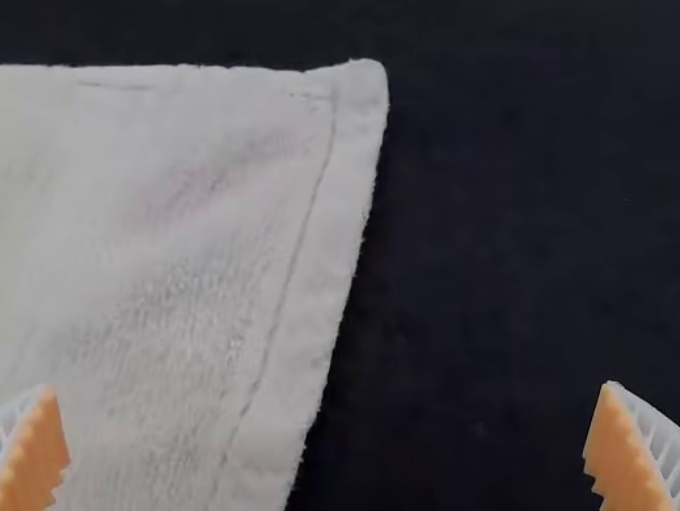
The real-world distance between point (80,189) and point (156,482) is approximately 8.6 cm.
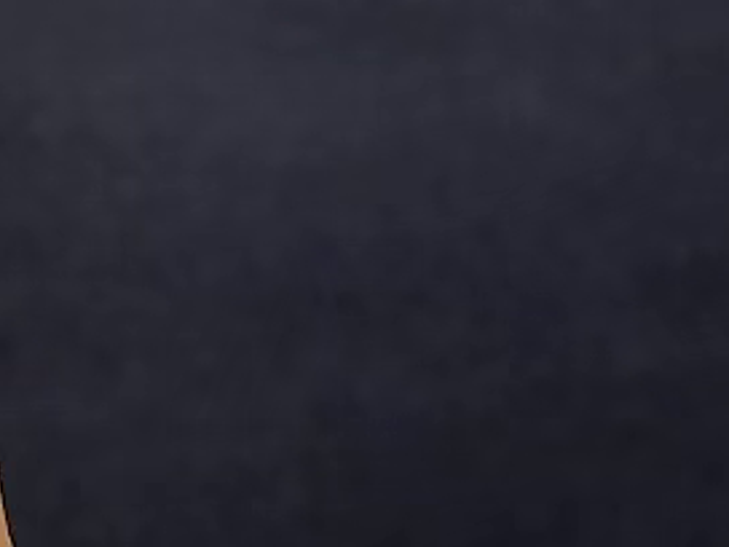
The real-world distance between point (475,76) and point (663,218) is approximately 14.1 cm.
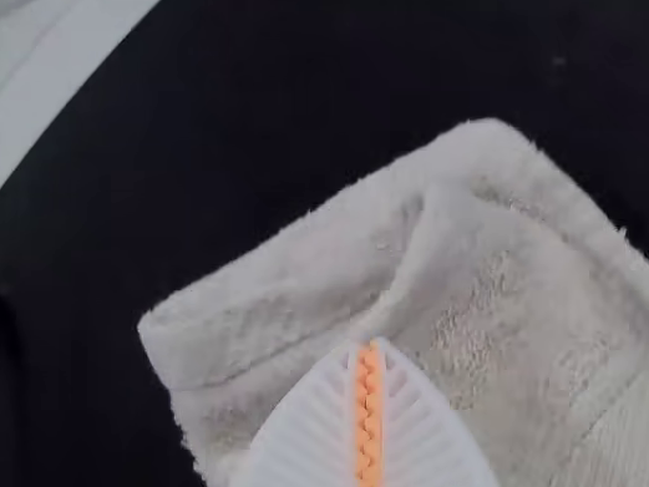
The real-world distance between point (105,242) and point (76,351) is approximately 5.3 cm.
